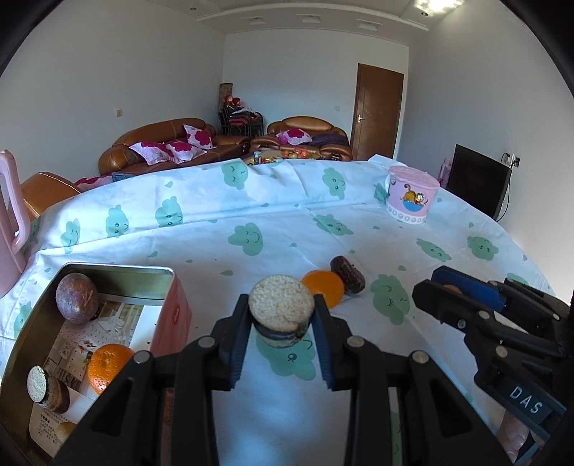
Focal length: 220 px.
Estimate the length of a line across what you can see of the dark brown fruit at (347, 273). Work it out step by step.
Real size: about 4.1 cm
Edge pixels: (335, 256), (359, 291)
Size in the image = sqrt((359 - 335)^2 + (291 - 256)^2) = 42 px
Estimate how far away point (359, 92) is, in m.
3.083
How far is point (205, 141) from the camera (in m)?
2.600
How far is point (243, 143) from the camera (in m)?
3.064
